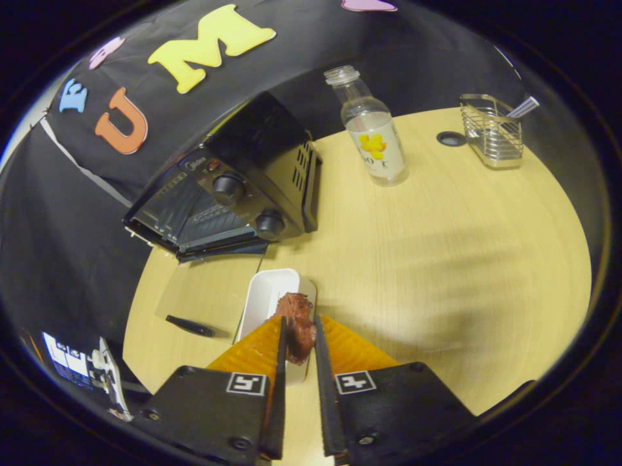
Query: Depth of the white tray at pixel [266, 299] from the viewer, in centimetres? Number only.
Result: 24.4
Query: which one closer to camera, the food at pixel [297, 323] or the table at pixel [429, 258]?
Result: food
Query: Tell me how much more distant the spot at pixel [236, 294] is than the spot at pixel [249, 336]. [centimetres] Number only.
Result: 20.1
Query: Is the distance from the camera to the spot at pixel [232, 173] smaller than the distance from the camera to the spot at pixel [210, 211]?
Result: Yes
Query: Figure out the depth difference between the spot at pixel [215, 230] and the closer spot at pixel [219, 160]
[centimetres] Number only.
Result: 20.6
Query: I'd like the distance from the camera to the spot at pixel [392, 300]. [centimetres] Number only.
Result: 19.5
Query: Calculate the distance from the table at pixel [429, 258] to the food at pixel [297, 323]. [centimetres] Number only.
Result: 16.3
Query: Distance from the white tray at pixel [266, 299] to the spot at pixel [236, 294], in centimetres? Number only.
Result: 9.2
